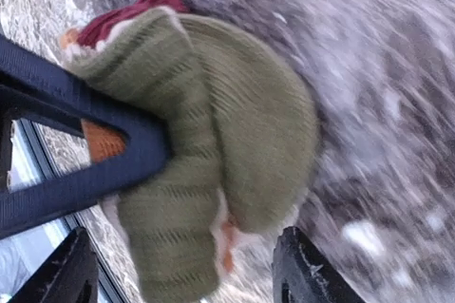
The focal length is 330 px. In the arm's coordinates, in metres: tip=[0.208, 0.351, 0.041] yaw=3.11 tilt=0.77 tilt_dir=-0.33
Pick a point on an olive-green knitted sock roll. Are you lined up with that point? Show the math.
Olive-green knitted sock roll: at (213, 135)
Spot straight below the gripper: (188, 242)
Error right in the image ~ -0.007 m (measured parallel to the ground, though from here the point appears right of the landing spot)
Error up in the image ~ 0.023 m
Image right, in the arm's axes = (cos(yaw), sin(yaw)) = (cos(3.11), sin(3.11)) = (-1.000, 0.032)
Image up, in the arm's axes = (-sin(yaw), cos(yaw)) = (-0.032, -1.000)
Move = error right * image right + error up * image up = -0.007 * (-1.000, 0.032) + 0.023 * (-0.032, -1.000) = (0.006, -0.023) m
Goal = tip + move = (0.208, 0.351) + (0.006, -0.023) = (0.214, 0.328) m
Distance to move = sqrt(0.006**2 + (-0.023)**2) = 0.024 m
Lined up (within 0.02 m)? 0.024 >= 0.02, so no
